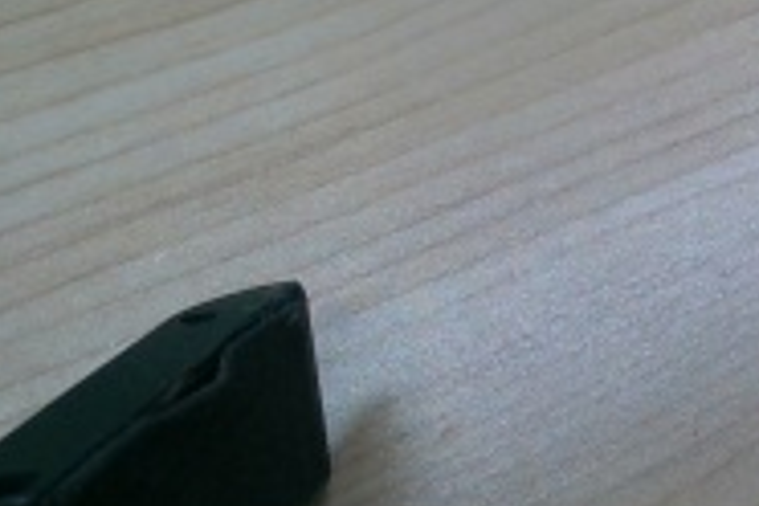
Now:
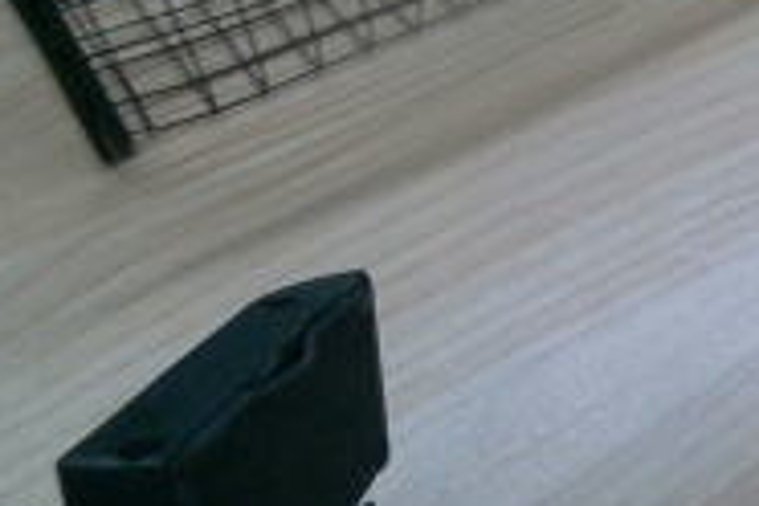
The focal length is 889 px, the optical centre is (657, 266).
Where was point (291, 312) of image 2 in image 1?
on the gripper
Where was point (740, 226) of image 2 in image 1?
out of view
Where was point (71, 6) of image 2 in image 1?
out of view
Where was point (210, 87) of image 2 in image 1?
out of view
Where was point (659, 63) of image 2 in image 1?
out of view
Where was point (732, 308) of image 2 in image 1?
out of view
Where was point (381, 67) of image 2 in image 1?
out of view
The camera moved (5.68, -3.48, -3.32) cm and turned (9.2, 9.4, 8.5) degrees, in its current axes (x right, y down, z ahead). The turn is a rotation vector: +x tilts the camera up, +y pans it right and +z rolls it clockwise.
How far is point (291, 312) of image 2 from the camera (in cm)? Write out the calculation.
Match in image 1: it moves with the camera, so can't triangulate
Depth by eye ≈ 8.4 cm
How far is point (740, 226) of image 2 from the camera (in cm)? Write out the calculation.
Match in image 1: out of view, so can't triangulate
Depth by eye ≈ 19.0 cm
